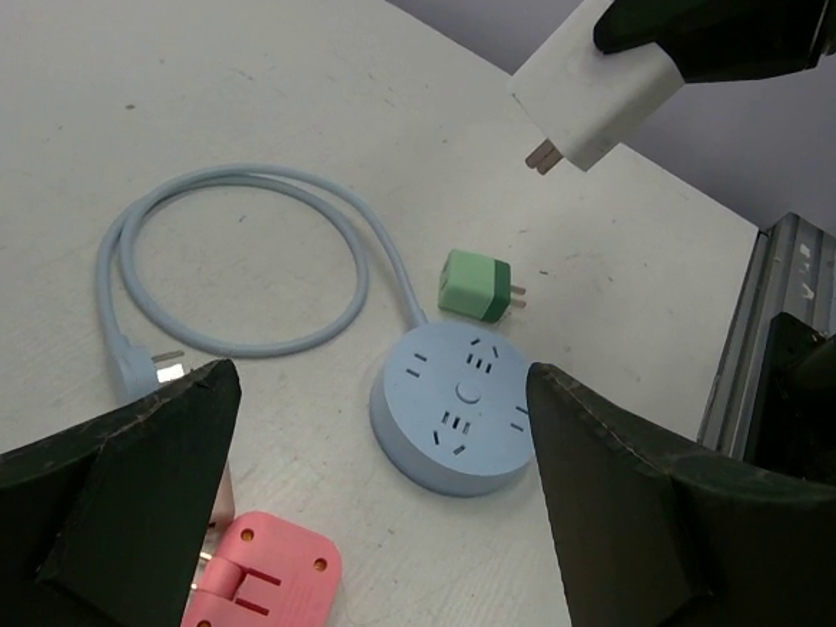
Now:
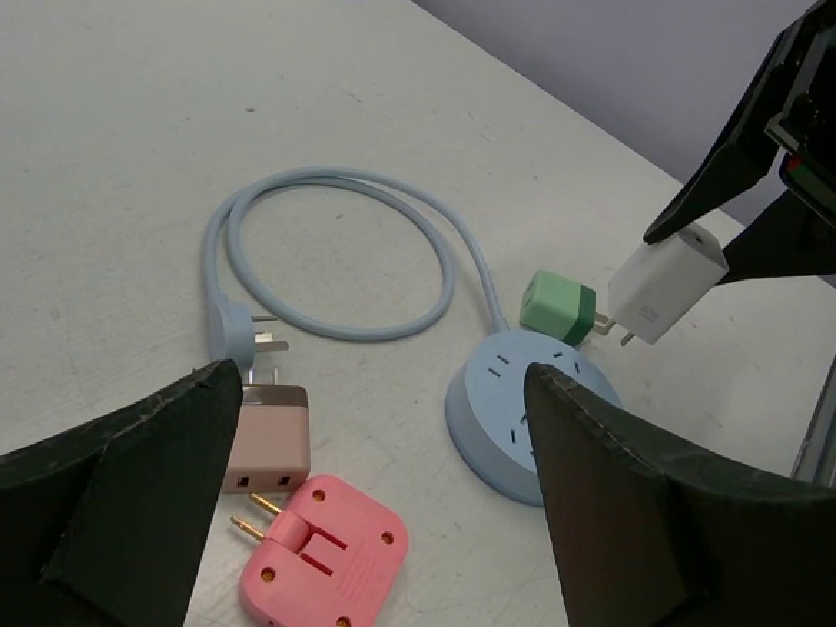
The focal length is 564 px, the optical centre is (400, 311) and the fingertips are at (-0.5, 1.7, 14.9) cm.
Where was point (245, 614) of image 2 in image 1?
out of view
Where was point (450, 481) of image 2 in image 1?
[380, 488]
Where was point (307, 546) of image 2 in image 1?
[240, 590]
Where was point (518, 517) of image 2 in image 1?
[450, 512]
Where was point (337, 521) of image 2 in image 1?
[268, 558]
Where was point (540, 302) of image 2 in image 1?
[456, 285]
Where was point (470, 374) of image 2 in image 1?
[388, 377]
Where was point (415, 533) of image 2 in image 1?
[350, 548]
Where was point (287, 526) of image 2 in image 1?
[218, 573]
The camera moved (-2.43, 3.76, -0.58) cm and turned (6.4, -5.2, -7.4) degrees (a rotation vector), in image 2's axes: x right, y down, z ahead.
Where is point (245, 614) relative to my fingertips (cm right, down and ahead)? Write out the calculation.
Same point in image 1: out of view, so can't triangulate
Depth ≈ 22.6 cm
Right of the camera ≈ -6.3 cm
Down from the camera ≈ 12.3 cm
Offset = (right, down, depth) - fingertips = (-6.3, 12.3, 22.6) - (-0.5, 1.7, 14.9) = (-5.8, 10.6, 7.7) cm
Between the fingers? no
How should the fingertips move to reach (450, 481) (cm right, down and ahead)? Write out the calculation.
Same point in image 1: (380, 488)
Lens distortion: small
Without the rotation = (380, 488) rotated by (-6.4, 5.2, 7.4) degrees = (404, 559)
Parallax in y = 559 - 481 = 78 px
Pixels from centre = 559 - 311 = 248 px
Depth = (focal length · move down - pixels from centre · move ahead) / parallax = (564 · 3.76 - 248 · (-0.58)) / 78 = (2120.64 - (-143.84)) / 78 = 2264.48 / 78 = 29.0 cm
Right of the camera = (x - centre x) · depth / focal length = (450 - 400) · 29.0 / 564 = 2.6 cm
Down from the camera = (y - centre y) · depth / focal length = (481 - 311) · 29.0 / 564 = 8.7 cm
Offset = (right, down, depth) - fingertips = (2.6, 8.7, 29.0) - (-0.5, 1.7, 14.9) = (3.1, 7.0, 14.1) cm
Between the fingers? no
